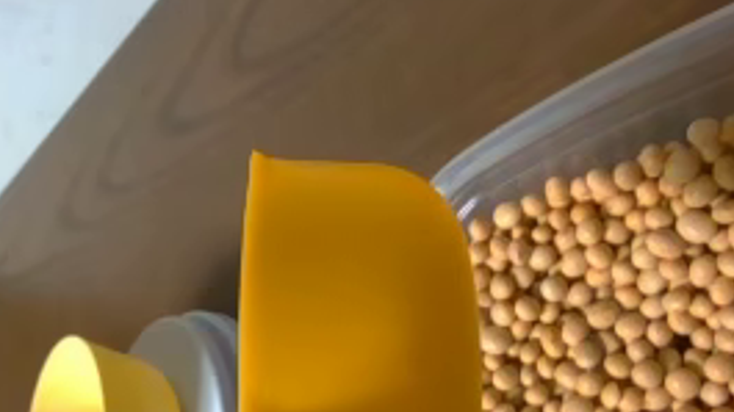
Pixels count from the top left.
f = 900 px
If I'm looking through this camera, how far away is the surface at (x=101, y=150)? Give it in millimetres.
687 millimetres
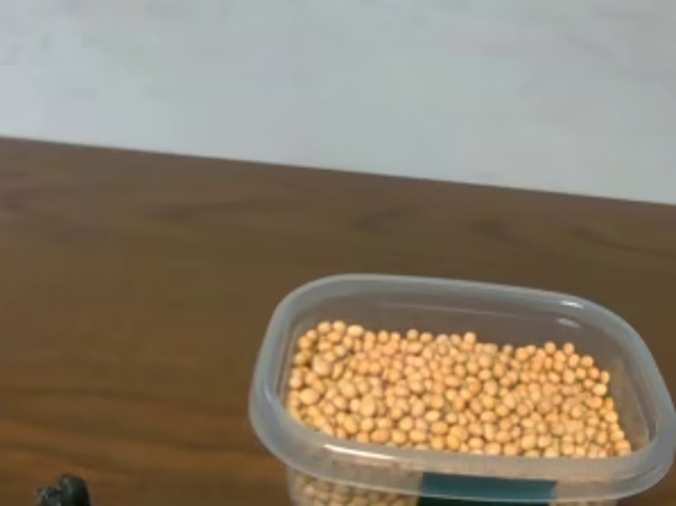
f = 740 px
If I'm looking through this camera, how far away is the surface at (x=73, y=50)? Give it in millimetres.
592 millimetres
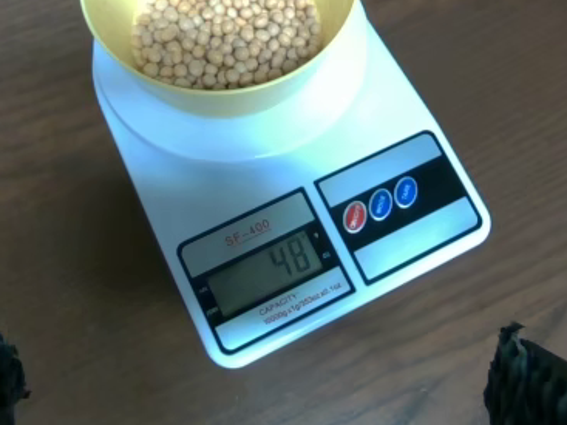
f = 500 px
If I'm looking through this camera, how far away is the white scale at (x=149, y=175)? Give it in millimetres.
240 millimetres
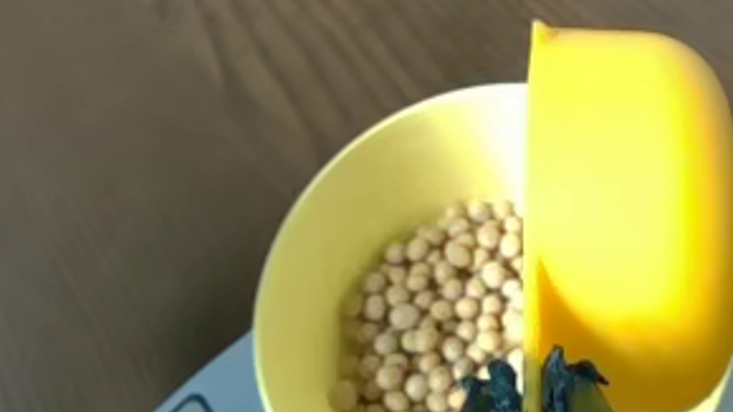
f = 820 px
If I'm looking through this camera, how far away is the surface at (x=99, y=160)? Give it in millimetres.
374 millimetres
